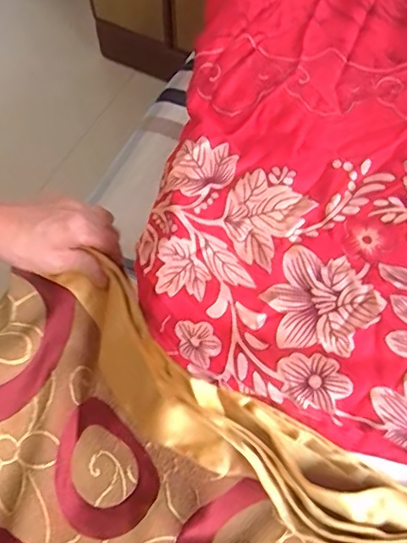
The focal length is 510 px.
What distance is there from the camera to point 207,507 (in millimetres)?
401

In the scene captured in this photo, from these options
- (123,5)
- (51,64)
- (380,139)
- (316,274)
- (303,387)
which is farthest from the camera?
(51,64)

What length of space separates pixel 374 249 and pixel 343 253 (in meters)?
0.022

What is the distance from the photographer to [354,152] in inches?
15.68

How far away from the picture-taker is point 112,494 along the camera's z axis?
0.429 m

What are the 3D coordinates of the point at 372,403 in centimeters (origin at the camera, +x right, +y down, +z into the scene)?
(10.6, 8.4, 31.1)

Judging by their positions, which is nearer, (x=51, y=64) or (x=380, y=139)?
(x=380, y=139)

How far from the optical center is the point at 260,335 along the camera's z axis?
0.347m

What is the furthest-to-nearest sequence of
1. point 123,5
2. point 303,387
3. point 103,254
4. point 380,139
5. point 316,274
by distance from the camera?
1. point 123,5
2. point 103,254
3. point 380,139
4. point 316,274
5. point 303,387

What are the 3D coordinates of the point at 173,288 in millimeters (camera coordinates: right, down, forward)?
(-22, 14, 368)

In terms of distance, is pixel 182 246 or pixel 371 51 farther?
pixel 371 51

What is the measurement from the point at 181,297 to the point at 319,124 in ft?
0.579

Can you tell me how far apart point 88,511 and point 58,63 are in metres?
1.517

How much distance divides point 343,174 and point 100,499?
0.337m

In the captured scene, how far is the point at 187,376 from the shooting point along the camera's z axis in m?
0.371

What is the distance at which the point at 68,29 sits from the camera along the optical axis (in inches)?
63.64

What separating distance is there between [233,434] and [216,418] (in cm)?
1.7

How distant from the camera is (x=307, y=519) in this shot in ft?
1.165

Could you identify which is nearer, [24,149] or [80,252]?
[80,252]

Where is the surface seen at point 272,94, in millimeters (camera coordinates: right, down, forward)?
(56, -140, 429)

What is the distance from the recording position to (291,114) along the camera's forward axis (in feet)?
1.362

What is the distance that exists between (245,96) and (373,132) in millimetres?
107

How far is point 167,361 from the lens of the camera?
38.1 cm
